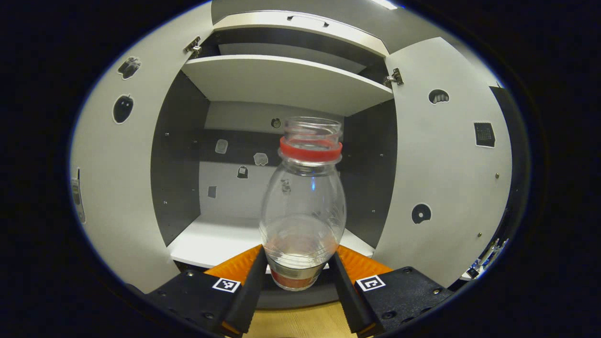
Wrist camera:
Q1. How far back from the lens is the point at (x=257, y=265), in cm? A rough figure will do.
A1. Approximately 10 cm.

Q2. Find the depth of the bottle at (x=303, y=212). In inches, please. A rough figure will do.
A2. Approximately 3 in.

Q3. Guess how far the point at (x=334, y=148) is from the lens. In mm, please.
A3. Approximately 83 mm.

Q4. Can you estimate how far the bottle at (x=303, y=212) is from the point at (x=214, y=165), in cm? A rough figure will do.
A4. Approximately 46 cm.

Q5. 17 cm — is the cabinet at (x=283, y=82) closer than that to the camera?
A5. No.

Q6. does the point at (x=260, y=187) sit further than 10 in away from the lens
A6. Yes.

